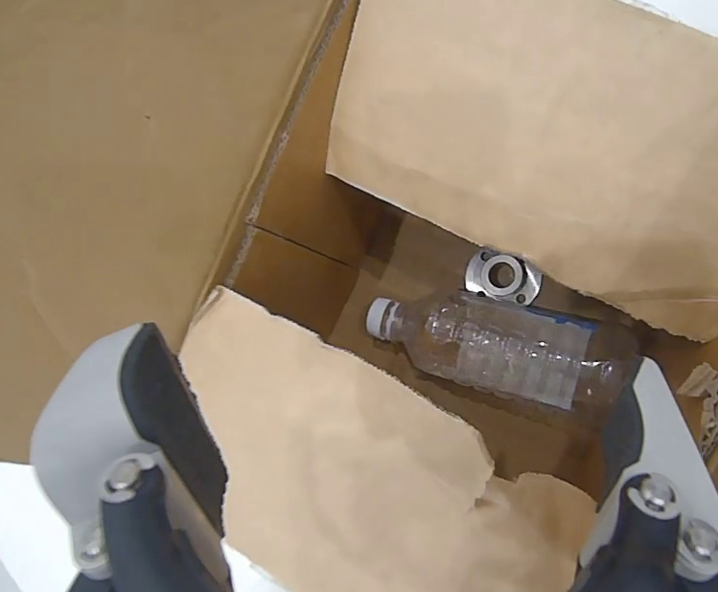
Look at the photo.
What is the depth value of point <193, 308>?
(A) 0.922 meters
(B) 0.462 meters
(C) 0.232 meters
C
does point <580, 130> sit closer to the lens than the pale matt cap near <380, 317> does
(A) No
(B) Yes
B
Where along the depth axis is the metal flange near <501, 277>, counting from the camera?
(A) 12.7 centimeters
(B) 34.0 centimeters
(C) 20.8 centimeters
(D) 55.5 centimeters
B
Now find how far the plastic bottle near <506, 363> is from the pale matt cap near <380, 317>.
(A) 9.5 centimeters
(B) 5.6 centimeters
A
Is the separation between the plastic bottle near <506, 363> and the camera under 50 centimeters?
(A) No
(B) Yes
B
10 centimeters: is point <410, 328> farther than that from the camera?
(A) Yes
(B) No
A
